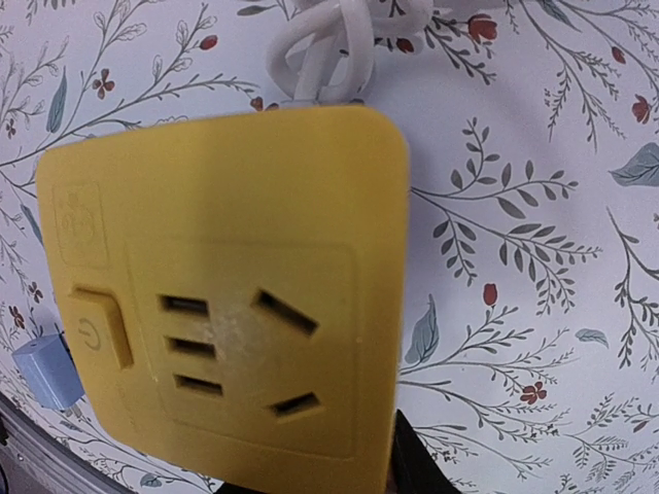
1. camera to the cube @ (49, 372) distance pls
1: 156 mm
2: 259 mm
1: 156 mm
2. camera to the spot at pixel (420, 417) distance pls
1: 150 mm
2: 286 mm
1: 150 mm
3. camera to the spot at pixel (564, 185) distance pls
1: 284 mm
2: 448 mm
3: 114 mm
4: 180 mm
3: 114 mm
4. camera to the spot at pixel (238, 87) distance pls
1: 193 mm
2: 122 mm
2: 122 mm
5. camera to the spot at pixel (126, 76) distance pls
1: 59 mm
2: 125 mm
2: 125 mm
